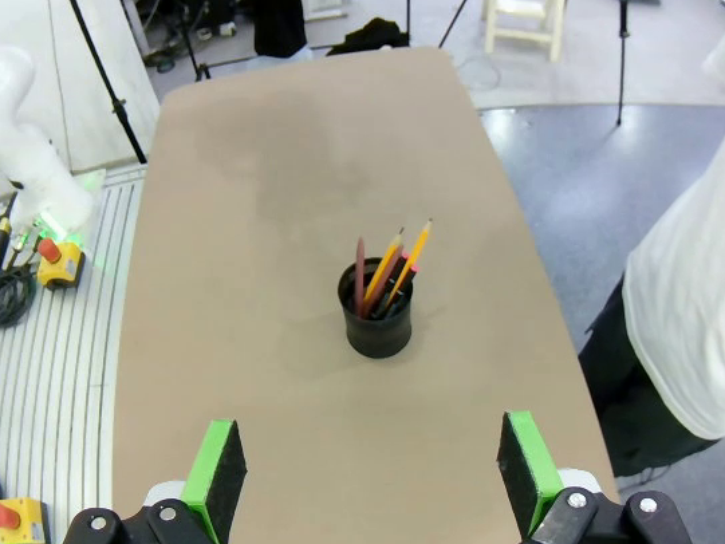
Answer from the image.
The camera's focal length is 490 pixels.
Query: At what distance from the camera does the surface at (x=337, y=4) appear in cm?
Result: 305.4 cm
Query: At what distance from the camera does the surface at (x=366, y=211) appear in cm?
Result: 71.8 cm
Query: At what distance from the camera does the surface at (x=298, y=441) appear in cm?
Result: 53.6 cm
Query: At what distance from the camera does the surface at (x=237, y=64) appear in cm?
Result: 259.7 cm
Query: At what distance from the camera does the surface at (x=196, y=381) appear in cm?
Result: 58.4 cm
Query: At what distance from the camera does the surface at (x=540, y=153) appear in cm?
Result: 209.3 cm
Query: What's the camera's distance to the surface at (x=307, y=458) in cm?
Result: 52.4 cm
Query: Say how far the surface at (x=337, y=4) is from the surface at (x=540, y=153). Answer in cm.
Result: 191.7 cm
